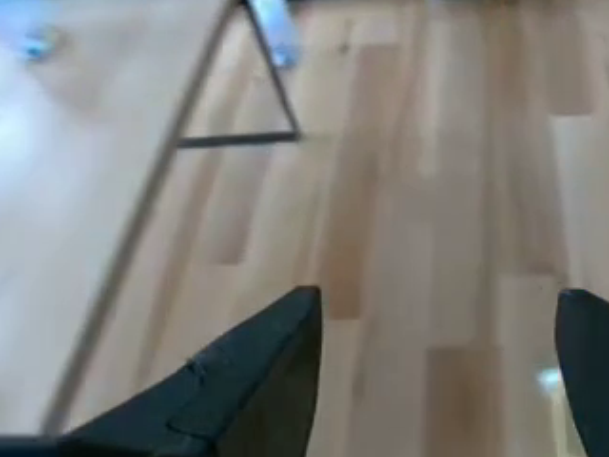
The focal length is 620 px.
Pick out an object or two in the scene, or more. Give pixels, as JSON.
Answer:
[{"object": "yellow bottle", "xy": [566, 446]}]

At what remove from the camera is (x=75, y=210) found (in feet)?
1.002

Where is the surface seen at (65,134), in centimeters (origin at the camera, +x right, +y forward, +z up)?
(-12.4, 34.5, 5.0)

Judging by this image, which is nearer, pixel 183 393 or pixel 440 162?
pixel 183 393

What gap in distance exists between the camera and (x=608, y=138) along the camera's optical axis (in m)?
0.420

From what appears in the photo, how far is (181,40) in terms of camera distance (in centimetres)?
37.4

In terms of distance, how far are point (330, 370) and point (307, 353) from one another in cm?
29.5

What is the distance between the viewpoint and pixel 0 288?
28.6 cm

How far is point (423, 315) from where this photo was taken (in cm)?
38.0

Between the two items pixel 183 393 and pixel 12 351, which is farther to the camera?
pixel 12 351

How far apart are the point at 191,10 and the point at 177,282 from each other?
0.607 feet

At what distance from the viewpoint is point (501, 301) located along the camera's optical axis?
1.211 feet

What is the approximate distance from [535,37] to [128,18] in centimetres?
32.9

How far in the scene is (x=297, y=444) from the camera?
0.294ft

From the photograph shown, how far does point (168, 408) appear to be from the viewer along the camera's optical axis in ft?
0.218

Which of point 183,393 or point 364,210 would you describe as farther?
point 364,210

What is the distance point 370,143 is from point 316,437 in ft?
0.759

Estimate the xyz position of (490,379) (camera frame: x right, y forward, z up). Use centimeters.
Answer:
(10.6, 34.2, -8.6)
